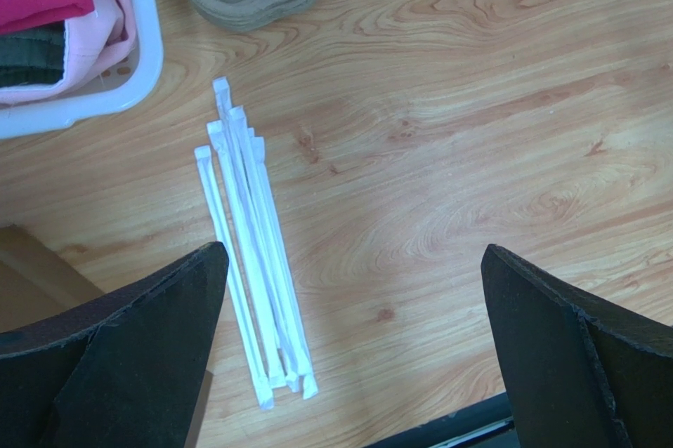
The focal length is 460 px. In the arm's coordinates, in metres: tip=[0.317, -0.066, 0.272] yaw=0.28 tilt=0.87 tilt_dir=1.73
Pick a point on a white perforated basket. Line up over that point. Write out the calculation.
White perforated basket: at (120, 88)
Going straight down, the gripper lands at: (314, 217)
Offset right in the image: about -0.126 m
Offset up in the image: about 0.085 m
Image right, in the arm's axes = (cos(yaw), sin(yaw)) = (cos(0.28), sin(0.28)) = (0.961, 0.276)
Image up, in the arm's axes = (-sin(yaw), cos(yaw)) = (-0.276, 0.961)
Move = offset right * image right + offset up * image up = -0.126 * (0.961, 0.276) + 0.085 * (-0.276, 0.961) = (-0.145, 0.047) m
Target = tip + move = (0.317, -0.066) + (-0.145, 0.047) = (0.172, -0.019) m
Length of the move = sqrt((-0.145)^2 + 0.047^2) = 0.152 m
Lined up to begin with (within 0.02 m)? 0.152 >= 0.02, so no
